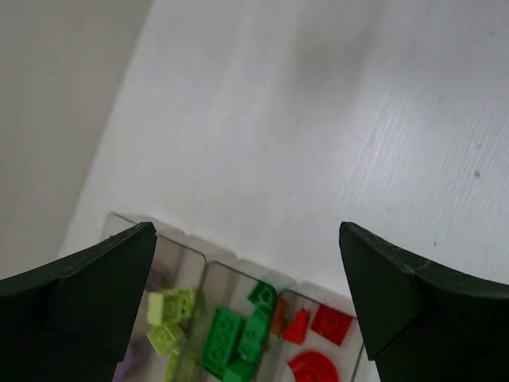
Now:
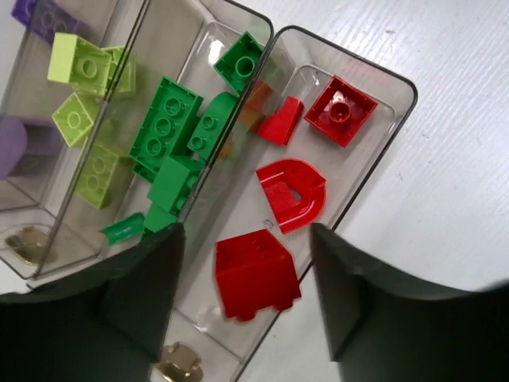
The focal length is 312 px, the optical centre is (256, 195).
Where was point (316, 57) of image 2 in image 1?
[309, 284]
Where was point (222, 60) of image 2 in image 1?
[250, 294]
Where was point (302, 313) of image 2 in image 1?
out of view
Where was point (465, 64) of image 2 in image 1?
hidden
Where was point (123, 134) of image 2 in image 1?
[195, 348]
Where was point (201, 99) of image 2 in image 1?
[242, 318]
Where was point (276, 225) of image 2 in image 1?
out of view
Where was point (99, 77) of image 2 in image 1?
[176, 310]
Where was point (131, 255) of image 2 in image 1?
on the gripper
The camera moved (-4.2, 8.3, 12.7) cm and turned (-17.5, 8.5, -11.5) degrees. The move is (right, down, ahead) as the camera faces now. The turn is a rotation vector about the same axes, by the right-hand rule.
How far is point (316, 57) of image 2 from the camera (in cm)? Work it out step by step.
Match in image 1: (309, 284)
Lens distortion: small
With the camera's turn undone = (309, 284) rotated by (17.5, -8.5, 11.5) degrees = (253, 190)
Disparity in y = 190 - 57 = 133 px
Pixels from centre = 190 - 195 = -5 px
Depth = (focal length * move down - pixels from centre * move ahead) / disparity = (312 * 8.3 - (-5) * 12.7) / 133 = (2589.6 - (-63.5)) / 133 = 2653.1 / 133 = 19.9 cm
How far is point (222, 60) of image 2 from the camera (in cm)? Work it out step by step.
Match in image 1: (250, 294)
Lens distortion: small
With the camera's turn undone = (250, 294) rotated by (17.5, -8.5, 11.5) degrees = (195, 189)
Disparity in y = 189 - 60 = 129 px
Pixels from centre = 189 - 195 = -6 px
Depth = (focal length * move down - pixels from centre * move ahead) / disparity = (312 * 8.3 - (-6) * 12.7) / 129 = (2589.6 - (-76.2)) / 129 = 2665.8 / 129 = 20.7 cm
